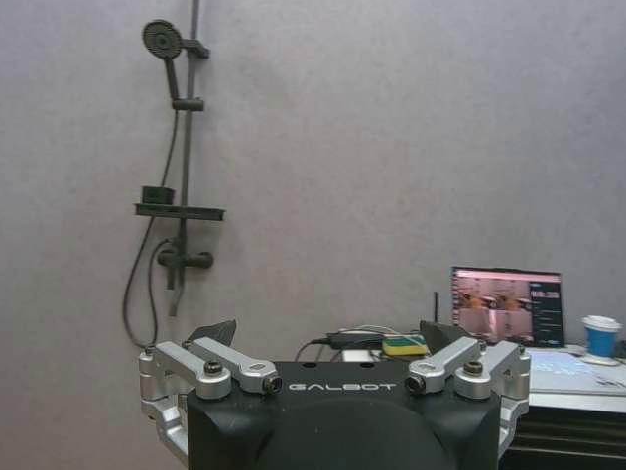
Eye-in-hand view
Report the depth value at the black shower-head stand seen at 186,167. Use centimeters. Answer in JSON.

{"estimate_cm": 130}

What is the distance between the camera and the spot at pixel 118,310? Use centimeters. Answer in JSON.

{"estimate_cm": 138}

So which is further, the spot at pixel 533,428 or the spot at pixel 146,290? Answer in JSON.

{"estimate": "spot at pixel 146,290"}

